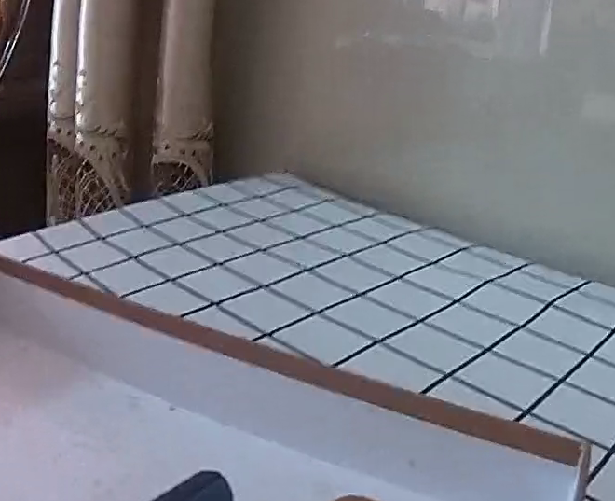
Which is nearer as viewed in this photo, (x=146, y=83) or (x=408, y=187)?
(x=408, y=187)

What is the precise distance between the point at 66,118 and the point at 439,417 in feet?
1.914

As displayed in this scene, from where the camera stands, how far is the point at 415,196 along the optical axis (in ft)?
1.958

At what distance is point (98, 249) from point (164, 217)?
79mm

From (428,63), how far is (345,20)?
100 mm

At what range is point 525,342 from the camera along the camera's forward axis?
38.4 centimetres

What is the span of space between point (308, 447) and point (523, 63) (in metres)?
0.357

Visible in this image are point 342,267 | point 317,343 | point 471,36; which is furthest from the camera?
point 471,36

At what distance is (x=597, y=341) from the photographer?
15.17 inches

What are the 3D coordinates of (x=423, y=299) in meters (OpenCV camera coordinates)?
(0.073, 0.031, 0.433)

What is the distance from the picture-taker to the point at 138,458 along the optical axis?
27.2 cm

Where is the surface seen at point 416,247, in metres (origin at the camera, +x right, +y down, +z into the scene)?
(0.081, -0.002, 0.513)

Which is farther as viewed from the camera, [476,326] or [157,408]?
[476,326]

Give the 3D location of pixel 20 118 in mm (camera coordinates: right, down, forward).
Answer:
(-345, -158, 763)

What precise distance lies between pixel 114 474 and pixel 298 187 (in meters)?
0.413

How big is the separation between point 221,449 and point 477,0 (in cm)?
40.5

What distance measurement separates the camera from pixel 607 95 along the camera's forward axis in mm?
458

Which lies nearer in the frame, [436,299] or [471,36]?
[436,299]

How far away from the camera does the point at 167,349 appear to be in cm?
29.9

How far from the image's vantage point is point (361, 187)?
0.636 metres

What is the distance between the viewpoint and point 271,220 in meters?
0.552

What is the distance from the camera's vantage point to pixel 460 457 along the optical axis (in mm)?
240

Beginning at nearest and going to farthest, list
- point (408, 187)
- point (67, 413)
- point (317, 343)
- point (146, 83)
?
point (67, 413)
point (317, 343)
point (408, 187)
point (146, 83)
